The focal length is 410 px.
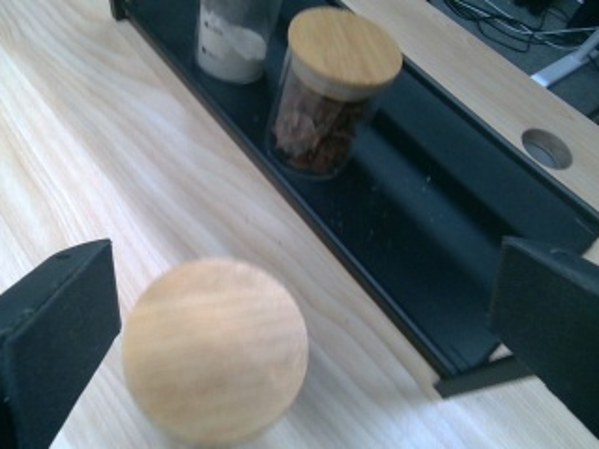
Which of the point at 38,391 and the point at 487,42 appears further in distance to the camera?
the point at 487,42

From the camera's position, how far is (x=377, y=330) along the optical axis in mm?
257

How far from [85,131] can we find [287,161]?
14.6cm

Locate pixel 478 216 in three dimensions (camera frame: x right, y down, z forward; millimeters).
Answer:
(130, -6, 309)

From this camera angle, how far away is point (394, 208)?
293 millimetres

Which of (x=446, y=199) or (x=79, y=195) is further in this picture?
(x=446, y=199)

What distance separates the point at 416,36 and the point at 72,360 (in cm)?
46.5

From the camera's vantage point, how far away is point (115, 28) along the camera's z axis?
339mm

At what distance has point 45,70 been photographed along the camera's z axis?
29.7 centimetres

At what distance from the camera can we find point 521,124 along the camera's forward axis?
0.405m

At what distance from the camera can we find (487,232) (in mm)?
302

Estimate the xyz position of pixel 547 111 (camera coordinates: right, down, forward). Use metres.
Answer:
(0.247, -0.114, 0.427)

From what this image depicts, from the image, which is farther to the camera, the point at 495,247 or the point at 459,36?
the point at 459,36

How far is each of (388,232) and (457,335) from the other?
0.076 m

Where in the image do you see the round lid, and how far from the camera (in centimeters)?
(214, 348), 14.4 centimeters

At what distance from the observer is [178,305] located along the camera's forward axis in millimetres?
148

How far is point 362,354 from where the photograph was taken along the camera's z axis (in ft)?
0.810

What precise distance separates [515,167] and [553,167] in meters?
0.078
